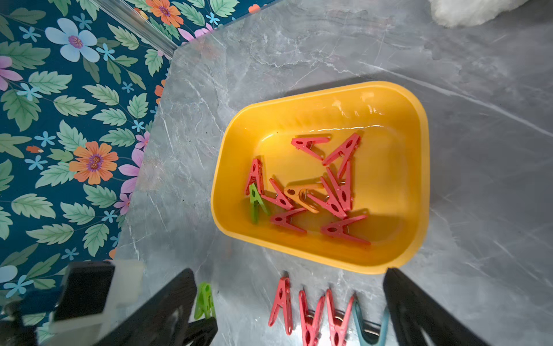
forward distance from the fingertips along the tool axis to the red clothespin seen at (283, 303)	82 millimetres.
wrist image vertical delta from the gripper's centerline to the red clothespin seen at (283, 303)	Down by 158 millimetres.
